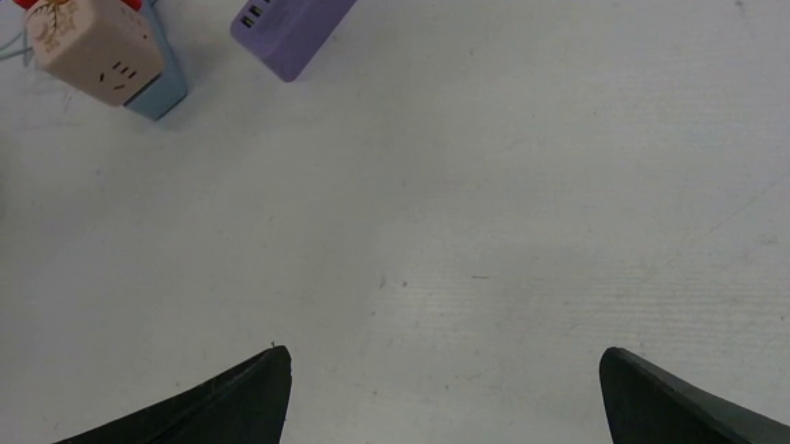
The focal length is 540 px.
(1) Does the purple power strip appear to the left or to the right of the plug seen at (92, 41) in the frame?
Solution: Right
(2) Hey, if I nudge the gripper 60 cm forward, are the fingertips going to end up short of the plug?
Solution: No
